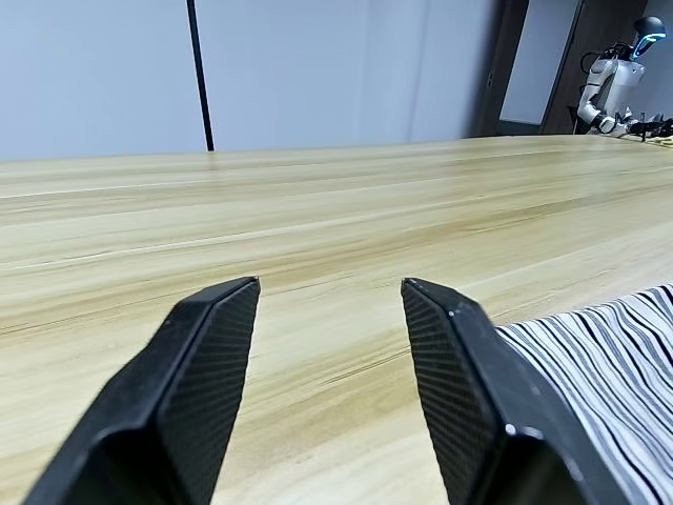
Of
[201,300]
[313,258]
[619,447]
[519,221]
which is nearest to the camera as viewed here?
[201,300]

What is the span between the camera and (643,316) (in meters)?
0.27

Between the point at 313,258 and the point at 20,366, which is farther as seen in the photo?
the point at 313,258

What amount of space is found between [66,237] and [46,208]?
0.11m

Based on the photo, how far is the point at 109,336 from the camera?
232 millimetres

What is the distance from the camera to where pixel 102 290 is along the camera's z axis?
0.28 metres

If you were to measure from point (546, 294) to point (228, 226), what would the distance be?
14.17 inches

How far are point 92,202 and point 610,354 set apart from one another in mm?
606

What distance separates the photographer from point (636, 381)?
21.5 centimetres

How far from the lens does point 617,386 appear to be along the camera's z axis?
0.21m

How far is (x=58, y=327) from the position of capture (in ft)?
0.77

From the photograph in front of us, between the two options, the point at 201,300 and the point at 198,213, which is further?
the point at 198,213

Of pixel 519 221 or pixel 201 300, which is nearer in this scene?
pixel 201 300

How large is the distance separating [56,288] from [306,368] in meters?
0.23

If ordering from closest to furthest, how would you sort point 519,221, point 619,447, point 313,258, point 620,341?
point 619,447, point 620,341, point 313,258, point 519,221

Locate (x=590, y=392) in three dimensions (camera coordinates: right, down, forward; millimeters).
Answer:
(164, 80, 208)

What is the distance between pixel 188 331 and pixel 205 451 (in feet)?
0.08

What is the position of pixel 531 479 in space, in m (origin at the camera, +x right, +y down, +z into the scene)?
(0.030, 0.032, 0.049)

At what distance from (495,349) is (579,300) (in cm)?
30.6

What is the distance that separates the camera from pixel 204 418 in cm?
6.4

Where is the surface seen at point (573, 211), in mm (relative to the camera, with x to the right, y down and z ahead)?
(376, -93, 511)

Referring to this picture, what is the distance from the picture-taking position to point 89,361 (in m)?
0.21

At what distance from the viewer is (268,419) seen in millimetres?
187
